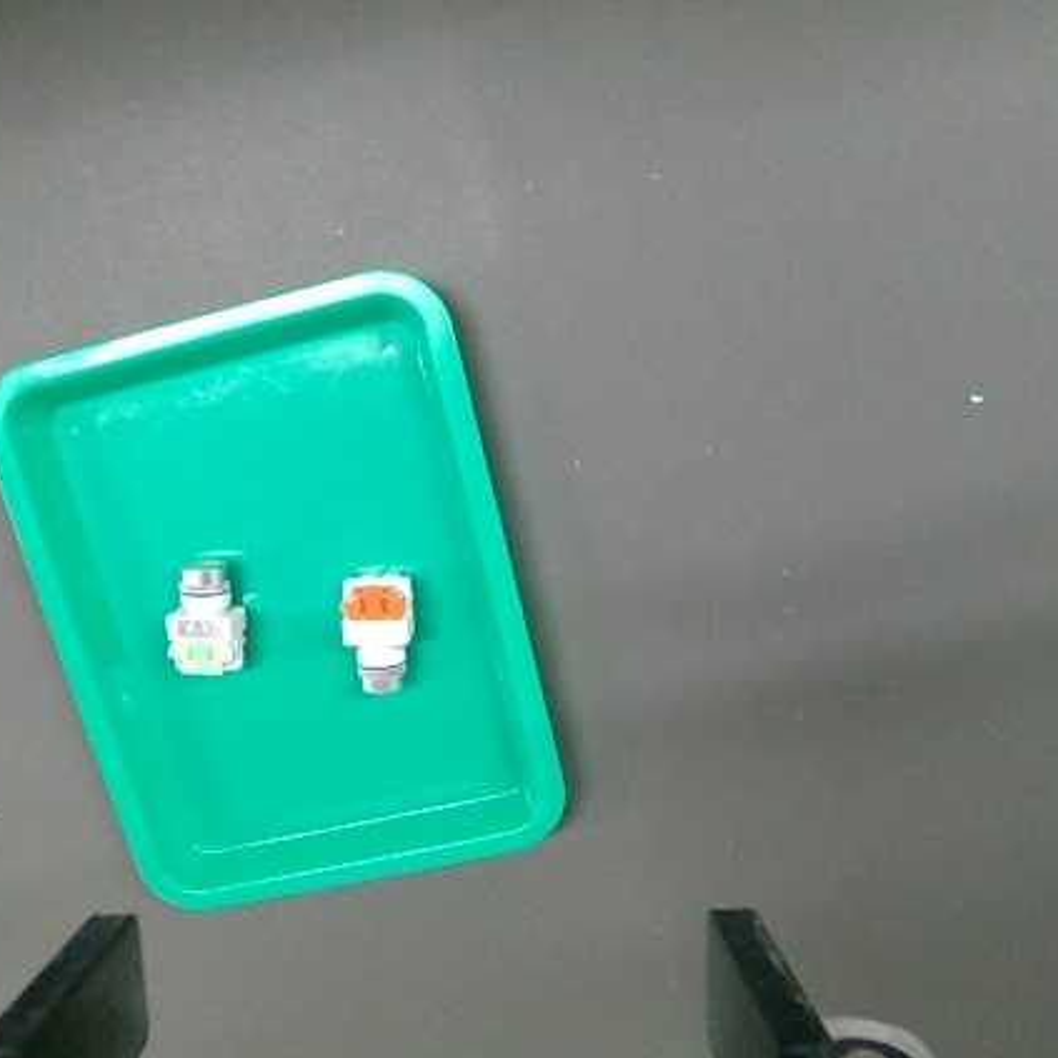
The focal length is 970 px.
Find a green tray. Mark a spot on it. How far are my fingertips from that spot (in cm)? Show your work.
Where the fingertips would meet: at (429, 977), depth ~ 16.4 cm
Green tray: at (291, 436), depth ~ 54.3 cm
Ahead = object depth - fingertip depth = 54.3 - 16.4 = 37.9 cm
Right of the fingertips ~ -10.1 cm
Down from the fingertips ~ -16.0 cm
Total distance = sqrt(ahead**2 + right**2 + down**2) = sqrt(37.9**2 + (-10.1)**2 + (-16.0)**2) = 42.4 cm
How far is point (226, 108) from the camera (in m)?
0.51
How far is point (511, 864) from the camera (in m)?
0.60
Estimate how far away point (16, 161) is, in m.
0.52
